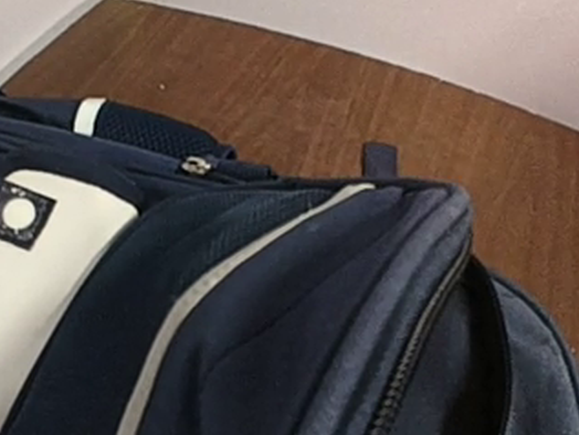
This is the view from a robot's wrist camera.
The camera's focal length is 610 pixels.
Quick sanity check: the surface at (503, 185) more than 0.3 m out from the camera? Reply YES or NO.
YES
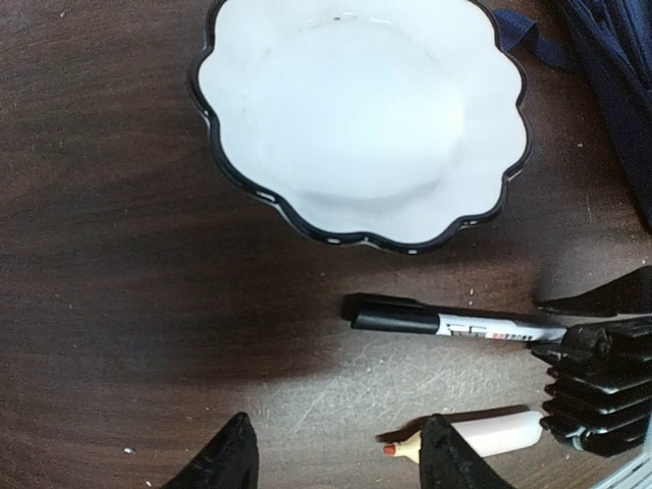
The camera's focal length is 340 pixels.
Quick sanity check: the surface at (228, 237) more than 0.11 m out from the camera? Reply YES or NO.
YES
